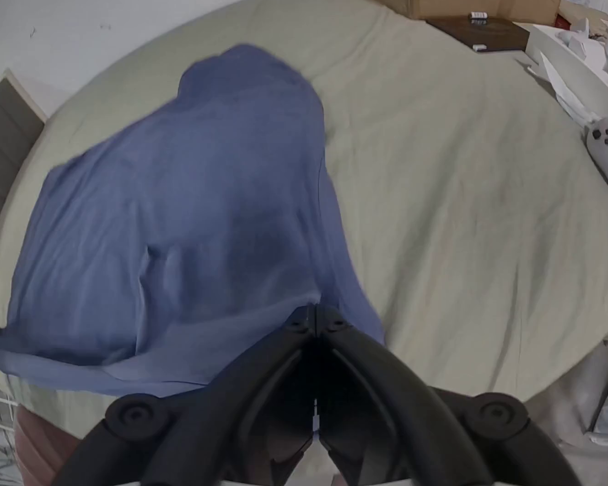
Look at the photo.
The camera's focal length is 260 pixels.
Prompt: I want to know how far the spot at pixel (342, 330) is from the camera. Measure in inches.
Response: 3.5 inches

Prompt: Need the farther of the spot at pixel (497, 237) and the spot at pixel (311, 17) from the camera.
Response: The spot at pixel (311, 17)

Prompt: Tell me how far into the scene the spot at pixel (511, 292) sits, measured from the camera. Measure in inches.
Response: 6.6 inches

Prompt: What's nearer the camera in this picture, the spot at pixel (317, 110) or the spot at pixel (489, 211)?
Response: The spot at pixel (489, 211)

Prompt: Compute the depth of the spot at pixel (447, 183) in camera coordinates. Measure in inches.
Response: 8.5 inches

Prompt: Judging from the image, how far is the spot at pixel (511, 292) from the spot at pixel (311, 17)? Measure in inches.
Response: 24.4 inches

